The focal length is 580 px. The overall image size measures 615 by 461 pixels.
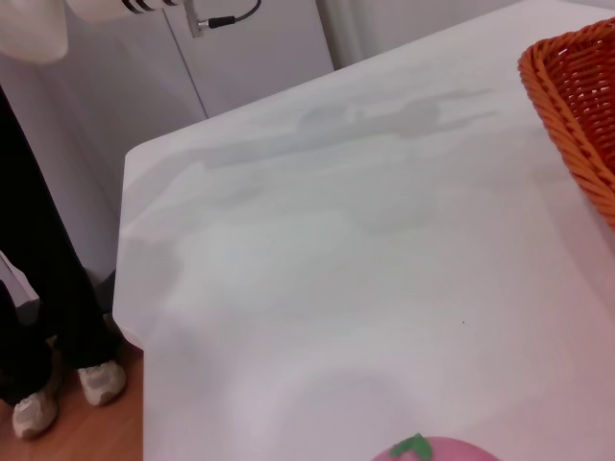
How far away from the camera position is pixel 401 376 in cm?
33.7

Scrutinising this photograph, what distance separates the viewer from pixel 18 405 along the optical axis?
1.716 metres

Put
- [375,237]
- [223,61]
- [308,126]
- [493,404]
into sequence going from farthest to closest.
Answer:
[223,61] → [308,126] → [375,237] → [493,404]

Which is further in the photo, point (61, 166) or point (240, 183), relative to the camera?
point (61, 166)

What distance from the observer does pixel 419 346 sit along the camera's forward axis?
1.154 feet

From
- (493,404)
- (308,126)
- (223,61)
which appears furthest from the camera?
(223,61)

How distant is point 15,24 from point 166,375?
36.5cm

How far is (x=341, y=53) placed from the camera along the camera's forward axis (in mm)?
1646

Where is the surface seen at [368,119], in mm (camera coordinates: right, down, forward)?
(62, -129, 668)

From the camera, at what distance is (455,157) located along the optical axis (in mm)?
534

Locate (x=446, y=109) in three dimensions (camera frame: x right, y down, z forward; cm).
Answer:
(14.2, -13.2, 62.7)

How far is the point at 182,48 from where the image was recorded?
1656mm

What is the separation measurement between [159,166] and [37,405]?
4.238 ft

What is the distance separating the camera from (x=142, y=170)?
75.3 cm

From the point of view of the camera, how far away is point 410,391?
0.326 meters

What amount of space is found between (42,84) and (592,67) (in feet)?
5.942

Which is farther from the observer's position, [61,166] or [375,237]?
[61,166]

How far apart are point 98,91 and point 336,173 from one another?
1.474m

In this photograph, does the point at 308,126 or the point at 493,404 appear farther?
the point at 308,126

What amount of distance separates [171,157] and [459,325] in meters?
0.511

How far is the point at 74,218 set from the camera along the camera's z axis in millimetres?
2028

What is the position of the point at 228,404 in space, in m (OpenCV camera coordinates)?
(-0.053, 0.107, 0.360)

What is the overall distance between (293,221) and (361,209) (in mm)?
64
